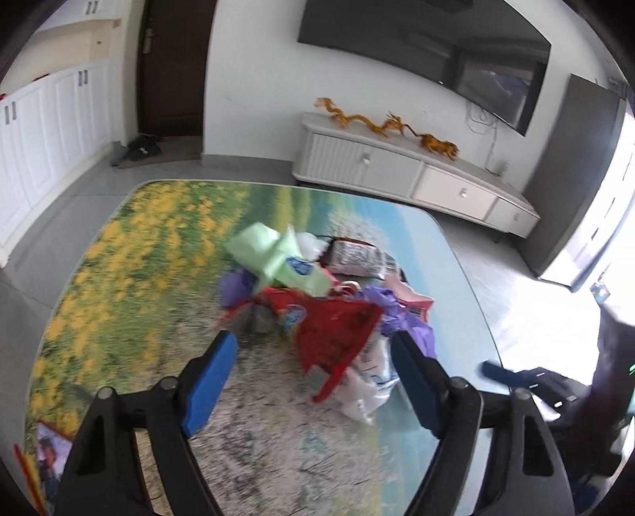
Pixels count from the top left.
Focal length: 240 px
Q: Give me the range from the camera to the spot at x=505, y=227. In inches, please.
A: 53 inches
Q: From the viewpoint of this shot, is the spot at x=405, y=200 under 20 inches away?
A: no
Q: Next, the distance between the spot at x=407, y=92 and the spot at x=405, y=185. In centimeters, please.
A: 56 centimeters
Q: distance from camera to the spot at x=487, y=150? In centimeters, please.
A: 124 centimeters
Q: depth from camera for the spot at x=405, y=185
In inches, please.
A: 47 inches
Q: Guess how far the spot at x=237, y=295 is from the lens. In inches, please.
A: 9 inches
